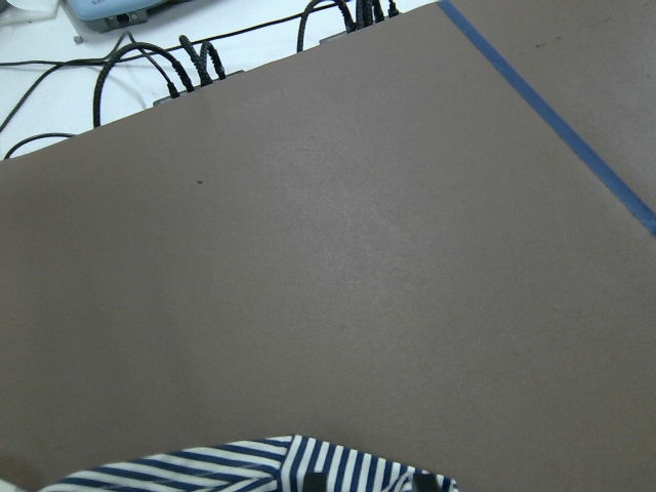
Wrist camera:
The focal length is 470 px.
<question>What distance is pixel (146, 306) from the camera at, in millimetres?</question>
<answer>About 252 millimetres.</answer>
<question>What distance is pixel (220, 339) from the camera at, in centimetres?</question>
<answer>About 24.0 centimetres.</answer>
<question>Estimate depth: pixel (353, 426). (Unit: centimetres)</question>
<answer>About 21.5 centimetres.</answer>
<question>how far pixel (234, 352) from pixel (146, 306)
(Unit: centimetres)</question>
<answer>About 5.7 centimetres.</answer>
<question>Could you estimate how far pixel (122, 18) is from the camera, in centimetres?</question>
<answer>About 54.0 centimetres.</answer>
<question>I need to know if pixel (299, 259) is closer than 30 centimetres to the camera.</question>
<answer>Yes.</answer>
